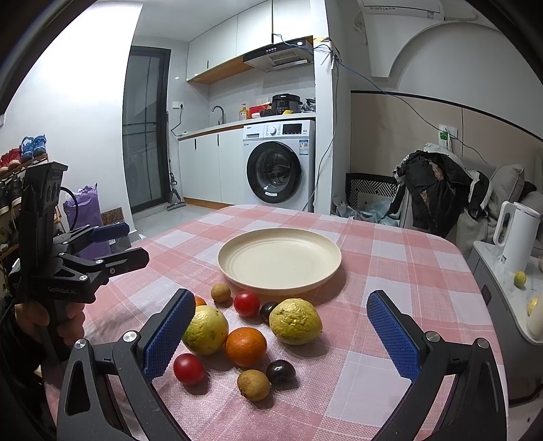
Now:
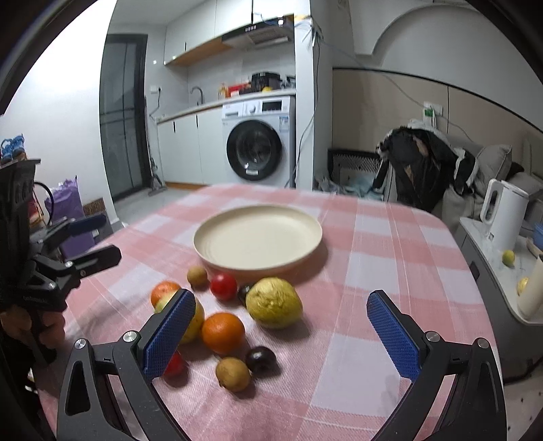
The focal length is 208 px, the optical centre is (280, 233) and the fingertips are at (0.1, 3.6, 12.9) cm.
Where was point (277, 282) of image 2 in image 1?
[300, 302]
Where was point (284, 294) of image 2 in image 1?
[306, 313]
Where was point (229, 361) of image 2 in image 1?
[251, 372]
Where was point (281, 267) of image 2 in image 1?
[302, 288]
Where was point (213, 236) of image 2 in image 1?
[236, 255]
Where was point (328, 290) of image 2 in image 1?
[345, 311]
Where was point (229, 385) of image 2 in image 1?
[250, 395]
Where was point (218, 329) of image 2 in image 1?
[242, 342]
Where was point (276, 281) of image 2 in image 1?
[299, 301]
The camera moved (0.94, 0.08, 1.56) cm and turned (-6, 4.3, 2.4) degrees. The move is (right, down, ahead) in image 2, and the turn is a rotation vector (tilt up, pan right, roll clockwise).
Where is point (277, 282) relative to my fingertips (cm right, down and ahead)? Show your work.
Same point in image 1: (300, 302)
Lens distortion: small
With the camera's turn undone = (300, 302) rotated by (6, -4.3, -2.4) degrees = (286, 278)
Parallax in x = 286 - 277 = 9 px, too small to triangulate
Depth: about 18.5 cm
Right of the camera = (x - centre x) * depth / focal length = (277 - 280) * 18.5 / 208 = -0.3 cm
Down from the camera = (y - centre y) * depth / focal length = (282 - 233) * 18.5 / 208 = 4.4 cm
Offset = (right, down, depth) - fingertips = (-0.3, 4.4, 18.5) - (0.1, 3.6, 12.9) = (-0.4, 0.8, 5.6) cm
Would closing now pinch that exact spot? no
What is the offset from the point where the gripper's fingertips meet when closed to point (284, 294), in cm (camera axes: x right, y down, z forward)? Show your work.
Same point in image 1: (306, 313)
Lens distortion: small
With the camera's turn undone = (306, 313) rotated by (6, -4.3, -2.4) degrees = (292, 288)
Parallax in x = 292 - 284 = 8 px, too small to triangulate
Depth: about 17.6 cm
Right of the camera = (x - centre x) * depth / focal length = (284 - 280) * 17.6 / 208 = 0.3 cm
Down from the camera = (y - centre y) * depth / focal length = (294 - 233) * 17.6 / 208 = 5.2 cm
Offset = (right, down, depth) - fingertips = (0.3, 5.2, 17.6) - (0.1, 3.6, 12.9) = (0.2, 1.6, 4.7) cm
Would closing now pinch that exact spot? no
